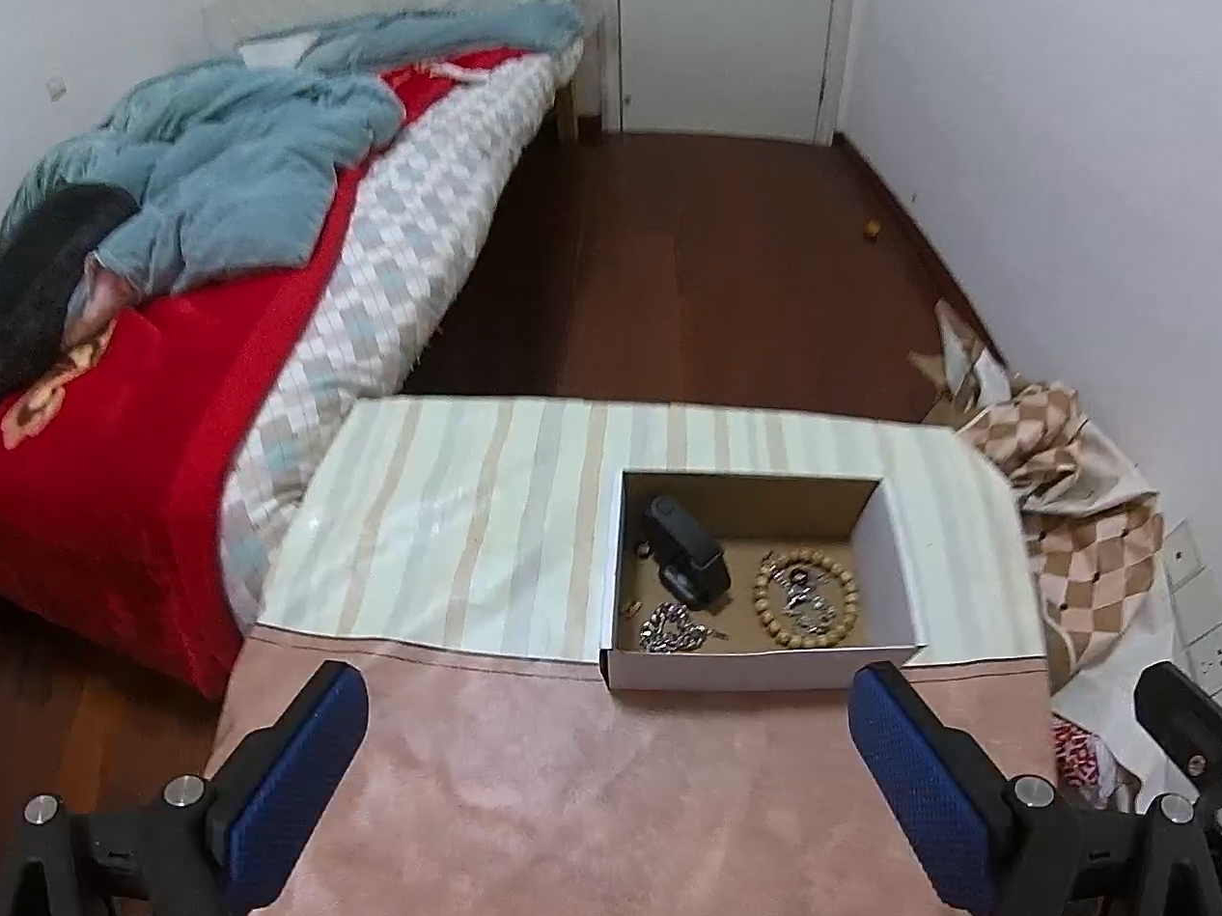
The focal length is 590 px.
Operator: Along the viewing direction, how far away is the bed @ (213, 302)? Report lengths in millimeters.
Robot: It's roughly 539 mm from the lens.
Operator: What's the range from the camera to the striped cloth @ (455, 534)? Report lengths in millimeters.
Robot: Depth: 417 mm.
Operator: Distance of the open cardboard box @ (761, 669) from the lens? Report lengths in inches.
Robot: Depth: 12.2 in.
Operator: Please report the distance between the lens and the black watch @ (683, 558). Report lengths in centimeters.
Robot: Depth: 35.8 cm.
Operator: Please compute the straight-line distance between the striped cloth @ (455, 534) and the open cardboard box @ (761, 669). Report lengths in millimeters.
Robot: I'd say 232 mm.
